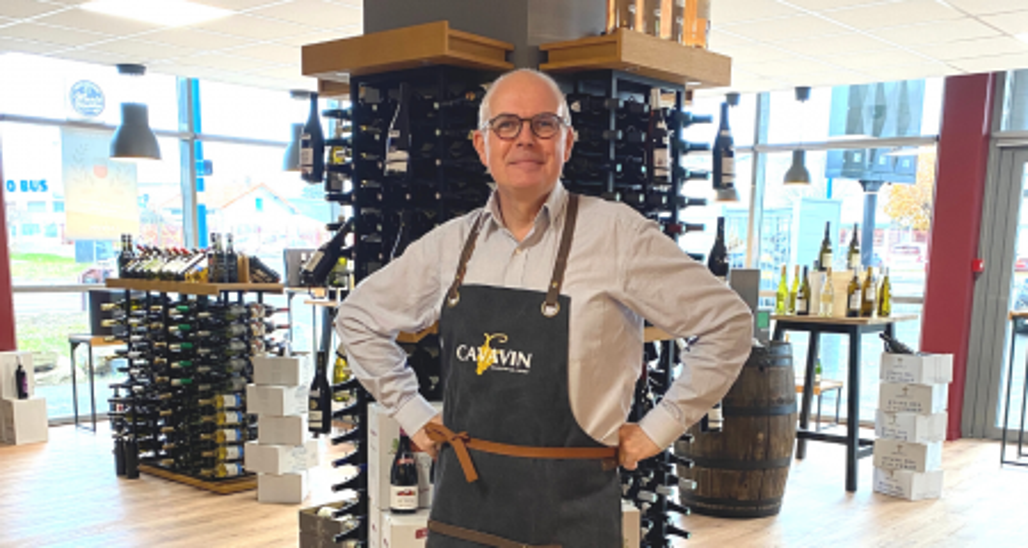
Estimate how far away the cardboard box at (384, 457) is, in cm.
253.1
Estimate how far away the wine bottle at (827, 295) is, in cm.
543.8
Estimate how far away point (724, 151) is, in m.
3.221
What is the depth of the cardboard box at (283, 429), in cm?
473.4
